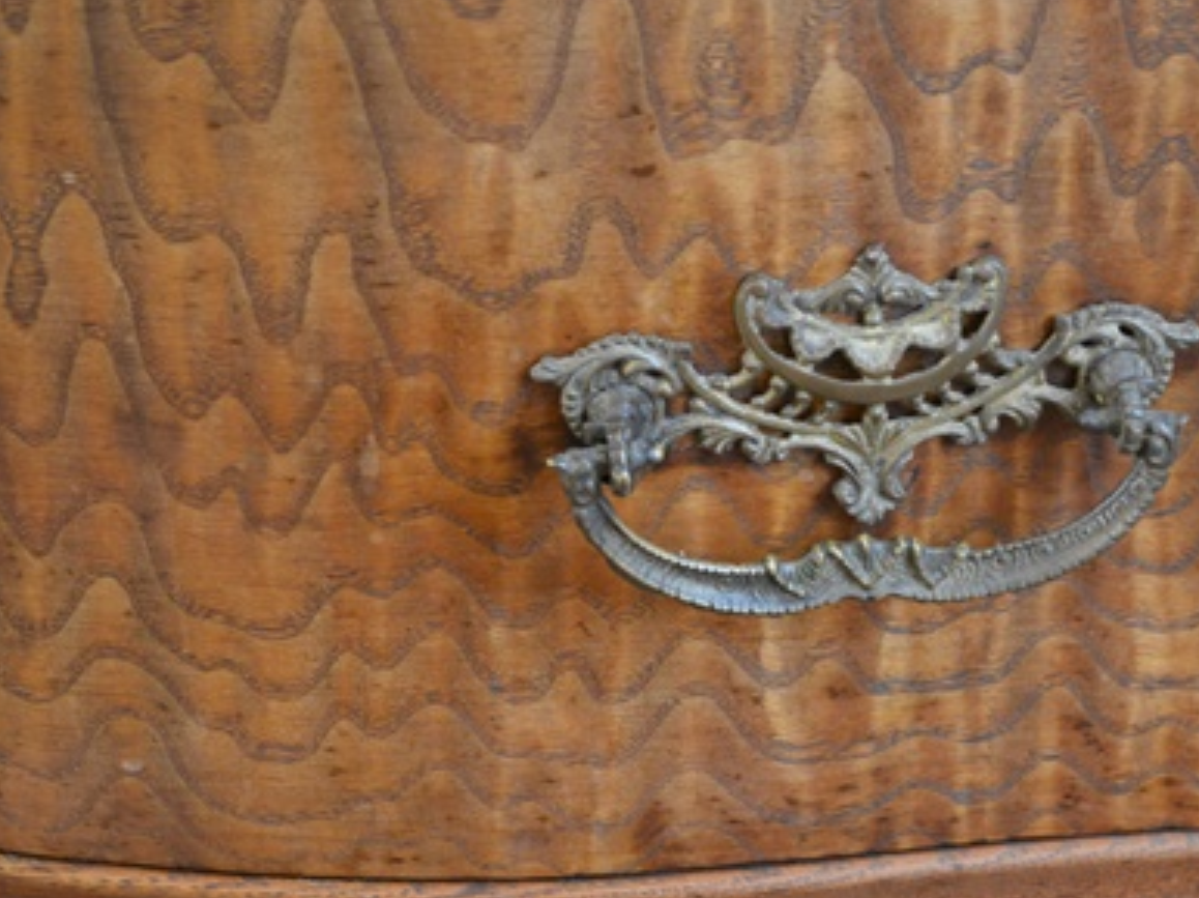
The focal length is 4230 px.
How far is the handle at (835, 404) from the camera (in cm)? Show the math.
Opposite edges: (531, 378), (1198, 331)
Physical size ≈ 12.0 cm
Apparent size = √((1198 - 531)² + (378 - 331)²) = 669 px
Distance = focal length × physical size / apparent size = 4230 × 12.0 / 669 = 75.9 cm
